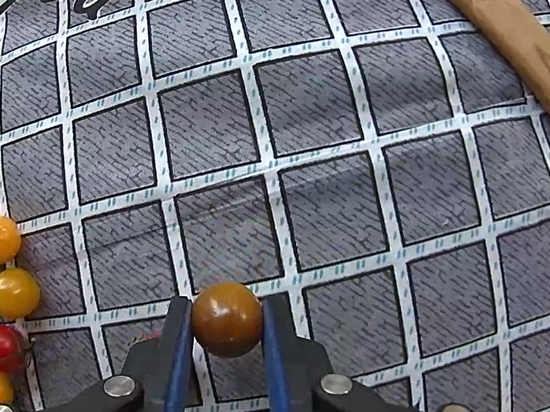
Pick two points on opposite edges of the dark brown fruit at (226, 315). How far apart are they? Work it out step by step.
True size ≈ 2.2 cm
Opposite edges: (226, 282), (226, 357)
Size in the image = 357 − 282 = 75 px
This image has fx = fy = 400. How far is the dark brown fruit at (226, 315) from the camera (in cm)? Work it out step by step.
Distance from the camera = focal length × true size / size in the image = 400 × 2.2 / 75 = 11.7 cm
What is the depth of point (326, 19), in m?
0.145
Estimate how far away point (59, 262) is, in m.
0.153
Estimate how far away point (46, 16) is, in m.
0.168
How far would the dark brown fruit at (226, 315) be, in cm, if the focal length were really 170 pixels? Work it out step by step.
Distance from the camera = focal length × true size / size in the image = 170 × 2.2 / 75 = 5.0 cm
